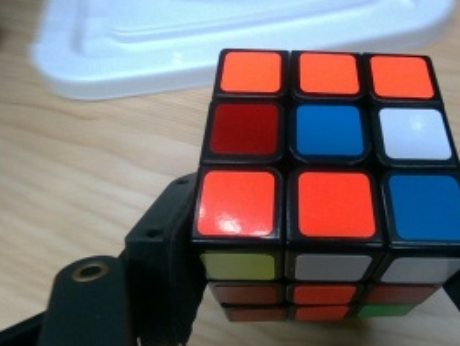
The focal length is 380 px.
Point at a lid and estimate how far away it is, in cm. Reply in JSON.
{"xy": [243, 18], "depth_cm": 21.6}
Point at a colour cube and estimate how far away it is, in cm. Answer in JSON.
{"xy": [332, 190], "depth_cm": 7.4}
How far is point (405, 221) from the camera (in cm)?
7.1
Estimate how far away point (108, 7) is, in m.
0.226
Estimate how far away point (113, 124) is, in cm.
18.7
